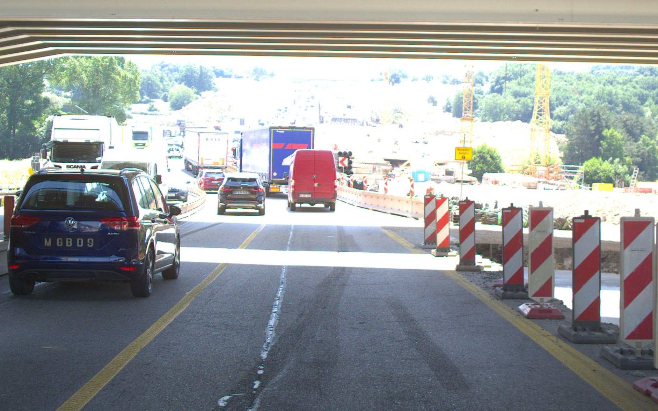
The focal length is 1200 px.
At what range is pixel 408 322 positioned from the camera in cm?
1325

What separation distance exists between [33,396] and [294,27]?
25.6m

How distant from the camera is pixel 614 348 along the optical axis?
37.4 ft

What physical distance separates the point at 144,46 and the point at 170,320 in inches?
1106

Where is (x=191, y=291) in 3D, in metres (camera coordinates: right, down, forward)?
(-1.88, 1.17, 16.40)

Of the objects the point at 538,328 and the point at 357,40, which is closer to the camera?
the point at 538,328

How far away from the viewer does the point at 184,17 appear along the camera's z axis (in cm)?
3174

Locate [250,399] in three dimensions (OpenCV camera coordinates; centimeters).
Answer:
(-56, 137, 848)

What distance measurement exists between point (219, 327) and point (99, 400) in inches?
162

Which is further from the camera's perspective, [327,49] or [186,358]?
[327,49]

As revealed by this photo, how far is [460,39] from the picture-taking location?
3368cm

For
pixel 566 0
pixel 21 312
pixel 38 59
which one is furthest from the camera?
pixel 38 59

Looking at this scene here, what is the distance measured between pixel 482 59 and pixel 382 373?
3052 cm

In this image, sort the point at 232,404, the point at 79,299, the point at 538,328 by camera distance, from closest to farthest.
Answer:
the point at 232,404, the point at 538,328, the point at 79,299

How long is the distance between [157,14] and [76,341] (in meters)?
21.7

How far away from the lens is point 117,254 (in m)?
14.0

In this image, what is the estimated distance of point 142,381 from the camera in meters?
9.06

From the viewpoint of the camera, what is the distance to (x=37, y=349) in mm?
10754

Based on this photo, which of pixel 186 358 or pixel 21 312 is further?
pixel 21 312

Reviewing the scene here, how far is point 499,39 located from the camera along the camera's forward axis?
110ft

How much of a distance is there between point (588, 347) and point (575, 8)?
1928cm

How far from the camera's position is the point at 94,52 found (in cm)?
4242

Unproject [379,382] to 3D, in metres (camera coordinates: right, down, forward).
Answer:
(0.39, 1.37, 9.37)
